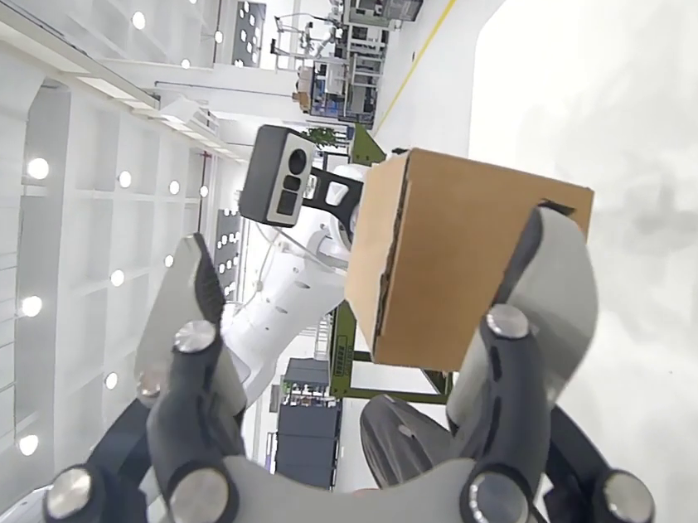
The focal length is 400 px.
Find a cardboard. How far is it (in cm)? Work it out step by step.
Pixel: (439, 225)
Endpoints: (442, 370), (484, 164)
Size in pixels = √((484 - 442)² + (370 - 164)²) = 210 px
True size ≈ 8.4 cm
Depth = focal length · true size / size in pixels = 400 · 8.4 / 210 = 16.0 cm
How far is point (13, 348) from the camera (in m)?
3.589
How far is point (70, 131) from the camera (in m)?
3.876
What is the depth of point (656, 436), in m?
0.253
